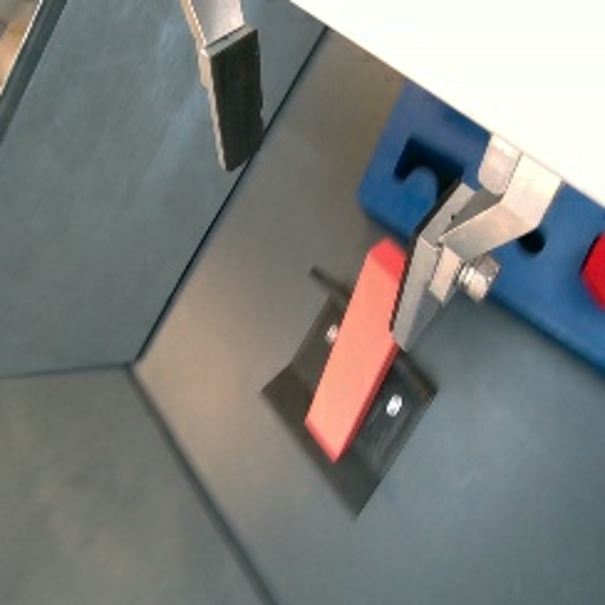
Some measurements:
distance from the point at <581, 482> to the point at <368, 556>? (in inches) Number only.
7.1

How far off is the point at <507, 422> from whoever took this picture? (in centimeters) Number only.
32.3

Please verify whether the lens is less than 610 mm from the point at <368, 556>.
yes

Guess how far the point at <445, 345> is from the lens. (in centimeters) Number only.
34.7

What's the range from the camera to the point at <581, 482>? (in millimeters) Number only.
301

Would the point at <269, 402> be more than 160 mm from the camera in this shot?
yes

